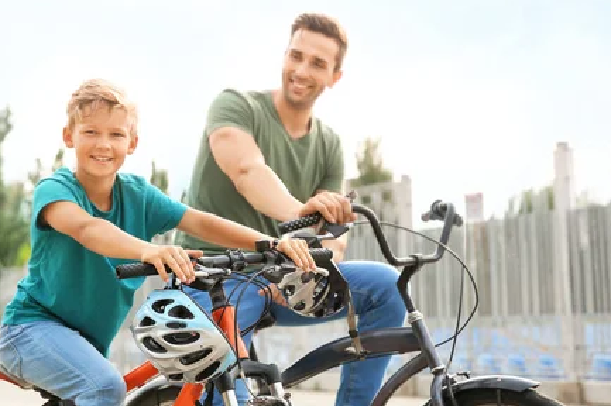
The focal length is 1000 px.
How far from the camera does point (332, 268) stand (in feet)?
9.31

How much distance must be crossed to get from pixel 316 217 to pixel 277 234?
707mm

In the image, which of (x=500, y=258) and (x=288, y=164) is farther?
(x=500, y=258)

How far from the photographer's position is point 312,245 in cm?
267

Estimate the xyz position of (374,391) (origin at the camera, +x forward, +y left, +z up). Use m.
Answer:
(3.24, -0.22, -0.61)

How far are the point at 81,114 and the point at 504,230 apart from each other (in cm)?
718

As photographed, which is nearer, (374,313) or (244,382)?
(244,382)

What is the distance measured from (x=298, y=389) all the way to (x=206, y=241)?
316 inches

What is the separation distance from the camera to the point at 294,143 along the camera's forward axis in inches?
138

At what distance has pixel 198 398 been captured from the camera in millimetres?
2702

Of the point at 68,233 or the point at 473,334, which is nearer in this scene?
the point at 68,233

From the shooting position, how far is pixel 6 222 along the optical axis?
4336cm

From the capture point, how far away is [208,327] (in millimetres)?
2346

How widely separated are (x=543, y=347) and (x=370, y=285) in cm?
625

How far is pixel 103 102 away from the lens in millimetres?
2813

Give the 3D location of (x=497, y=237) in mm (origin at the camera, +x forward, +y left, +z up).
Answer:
(9572, -1816, -327)

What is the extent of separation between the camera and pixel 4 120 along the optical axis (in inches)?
1767

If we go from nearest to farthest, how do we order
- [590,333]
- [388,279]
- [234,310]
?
1. [234,310]
2. [388,279]
3. [590,333]

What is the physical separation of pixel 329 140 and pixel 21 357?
4.53ft

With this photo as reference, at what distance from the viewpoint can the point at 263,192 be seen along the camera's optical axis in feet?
10.3

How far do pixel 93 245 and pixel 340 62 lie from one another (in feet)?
4.08

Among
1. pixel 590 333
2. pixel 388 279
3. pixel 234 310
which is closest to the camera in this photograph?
pixel 234 310

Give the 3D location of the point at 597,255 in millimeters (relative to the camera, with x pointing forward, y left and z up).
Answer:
(8835, -2545, -461)
